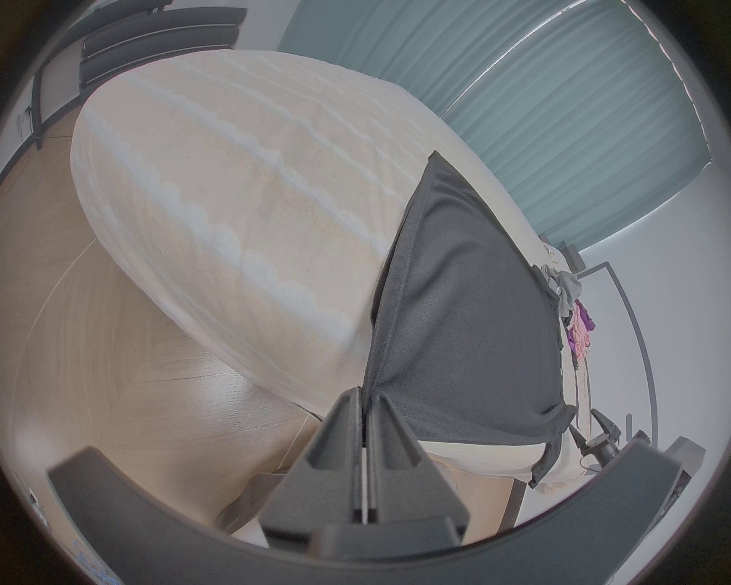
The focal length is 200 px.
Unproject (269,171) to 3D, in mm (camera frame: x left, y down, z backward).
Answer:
(72, -91, -126)

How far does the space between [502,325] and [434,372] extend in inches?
6.03

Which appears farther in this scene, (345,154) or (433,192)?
(433,192)

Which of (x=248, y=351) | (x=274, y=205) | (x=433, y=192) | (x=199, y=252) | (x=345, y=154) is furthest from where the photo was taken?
(x=433, y=192)

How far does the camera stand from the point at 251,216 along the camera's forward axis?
110 millimetres

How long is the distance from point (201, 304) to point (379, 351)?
5.18 inches

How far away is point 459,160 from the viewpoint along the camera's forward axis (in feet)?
1.639

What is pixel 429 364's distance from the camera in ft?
0.466

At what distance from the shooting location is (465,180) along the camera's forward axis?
0.339m

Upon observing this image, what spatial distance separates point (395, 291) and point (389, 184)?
0.456 ft

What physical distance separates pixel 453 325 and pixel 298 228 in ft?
0.500

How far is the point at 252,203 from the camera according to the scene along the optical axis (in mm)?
113

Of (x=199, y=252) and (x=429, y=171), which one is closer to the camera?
(x=199, y=252)

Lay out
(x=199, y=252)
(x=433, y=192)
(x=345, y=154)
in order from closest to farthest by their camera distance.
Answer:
(x=199, y=252), (x=345, y=154), (x=433, y=192)

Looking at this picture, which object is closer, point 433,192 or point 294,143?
point 294,143

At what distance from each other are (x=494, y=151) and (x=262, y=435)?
1.989 m

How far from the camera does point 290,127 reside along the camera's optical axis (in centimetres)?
15.6

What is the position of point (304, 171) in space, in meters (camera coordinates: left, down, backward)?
(0.051, -0.101, -0.145)

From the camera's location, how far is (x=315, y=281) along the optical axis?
0.394ft

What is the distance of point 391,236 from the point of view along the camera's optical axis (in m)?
0.170

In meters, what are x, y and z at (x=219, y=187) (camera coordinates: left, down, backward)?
(0.097, -0.070, -0.103)

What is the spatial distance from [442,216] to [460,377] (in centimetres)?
18.7

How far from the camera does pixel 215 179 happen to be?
0.103 meters
